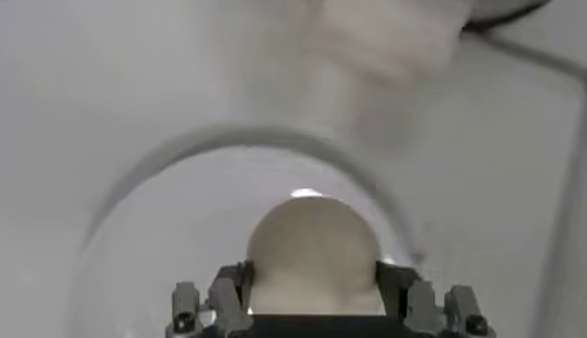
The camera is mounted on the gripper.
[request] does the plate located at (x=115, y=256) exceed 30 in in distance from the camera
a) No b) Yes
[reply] a)
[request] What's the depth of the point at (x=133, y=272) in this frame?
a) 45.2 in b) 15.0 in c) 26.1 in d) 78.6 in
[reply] b)
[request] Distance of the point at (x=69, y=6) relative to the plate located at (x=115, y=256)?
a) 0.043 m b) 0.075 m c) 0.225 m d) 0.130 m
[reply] c)
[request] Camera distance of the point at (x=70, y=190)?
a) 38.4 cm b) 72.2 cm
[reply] a)
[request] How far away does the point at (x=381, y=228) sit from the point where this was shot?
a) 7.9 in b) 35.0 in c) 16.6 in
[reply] c)
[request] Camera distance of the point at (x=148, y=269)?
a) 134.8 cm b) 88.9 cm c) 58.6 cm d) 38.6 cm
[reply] d)
